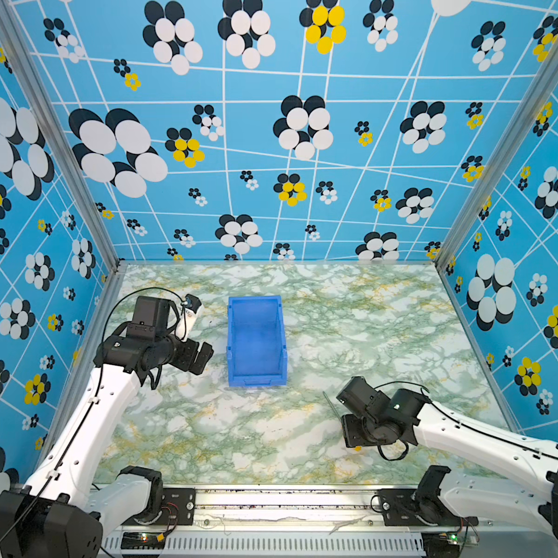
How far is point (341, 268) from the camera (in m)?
1.212
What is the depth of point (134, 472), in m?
0.662
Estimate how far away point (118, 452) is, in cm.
83.0
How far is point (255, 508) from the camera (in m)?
0.764
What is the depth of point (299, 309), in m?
1.096
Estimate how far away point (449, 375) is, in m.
0.954
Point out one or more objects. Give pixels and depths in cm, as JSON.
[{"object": "aluminium base rail", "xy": [237, 521], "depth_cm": 73.5}, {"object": "blue plastic bin", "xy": [255, 338], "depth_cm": 102.7}]
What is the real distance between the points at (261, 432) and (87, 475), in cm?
50.2
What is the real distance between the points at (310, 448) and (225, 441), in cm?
20.8
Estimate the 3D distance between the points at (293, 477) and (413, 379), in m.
0.422
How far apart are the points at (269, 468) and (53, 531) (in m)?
0.527
